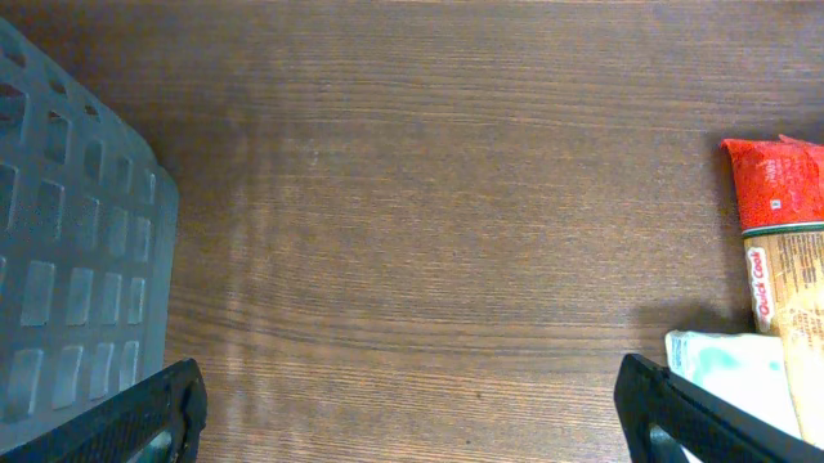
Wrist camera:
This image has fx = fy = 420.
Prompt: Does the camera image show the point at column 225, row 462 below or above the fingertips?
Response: below

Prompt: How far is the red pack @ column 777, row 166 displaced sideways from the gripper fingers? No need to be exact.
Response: right by 9 in

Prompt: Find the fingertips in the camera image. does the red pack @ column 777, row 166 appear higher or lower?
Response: higher

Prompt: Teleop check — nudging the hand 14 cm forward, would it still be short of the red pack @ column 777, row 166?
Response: yes

